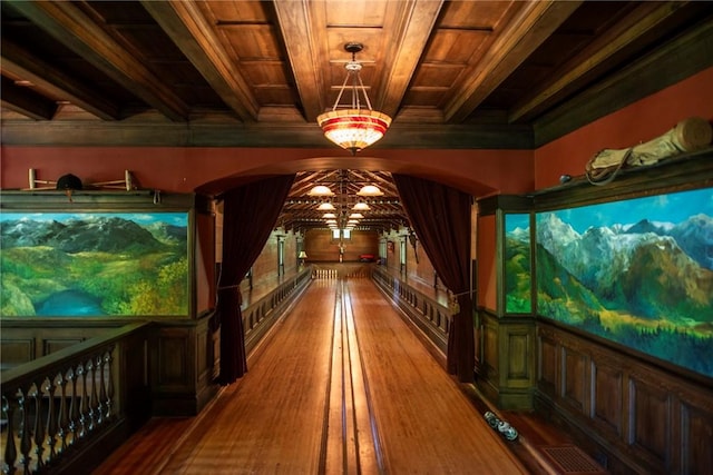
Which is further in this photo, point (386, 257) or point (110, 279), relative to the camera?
point (386, 257)

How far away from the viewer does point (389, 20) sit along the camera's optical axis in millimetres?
2559

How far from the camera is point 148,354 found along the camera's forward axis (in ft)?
14.2

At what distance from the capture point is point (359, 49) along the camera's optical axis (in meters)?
2.96

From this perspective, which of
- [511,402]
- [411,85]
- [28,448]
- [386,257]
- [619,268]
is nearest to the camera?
[28,448]

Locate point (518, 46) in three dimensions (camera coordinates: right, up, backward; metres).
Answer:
(1.04, 1.23, -2.71)

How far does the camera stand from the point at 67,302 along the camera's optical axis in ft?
14.1

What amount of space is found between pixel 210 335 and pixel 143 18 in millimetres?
3392

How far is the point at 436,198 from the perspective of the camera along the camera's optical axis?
538 cm

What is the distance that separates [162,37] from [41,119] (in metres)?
2.37

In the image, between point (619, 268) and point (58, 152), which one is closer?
point (619, 268)

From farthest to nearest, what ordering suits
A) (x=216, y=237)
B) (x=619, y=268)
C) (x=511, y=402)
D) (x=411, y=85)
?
(x=216, y=237) → (x=511, y=402) → (x=411, y=85) → (x=619, y=268)

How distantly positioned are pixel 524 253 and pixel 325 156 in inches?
92.9

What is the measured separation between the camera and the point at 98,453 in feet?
11.0

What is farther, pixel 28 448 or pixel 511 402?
pixel 511 402

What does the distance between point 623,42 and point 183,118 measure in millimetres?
3879

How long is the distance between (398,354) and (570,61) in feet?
15.3

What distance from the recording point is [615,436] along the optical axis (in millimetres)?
3174

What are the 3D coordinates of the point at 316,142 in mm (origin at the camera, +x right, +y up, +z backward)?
(-422, 1011, -4512)

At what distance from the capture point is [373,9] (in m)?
2.46

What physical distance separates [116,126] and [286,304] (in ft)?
24.5

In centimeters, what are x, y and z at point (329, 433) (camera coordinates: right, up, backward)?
(-25, -182, -391)

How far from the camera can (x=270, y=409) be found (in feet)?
14.4
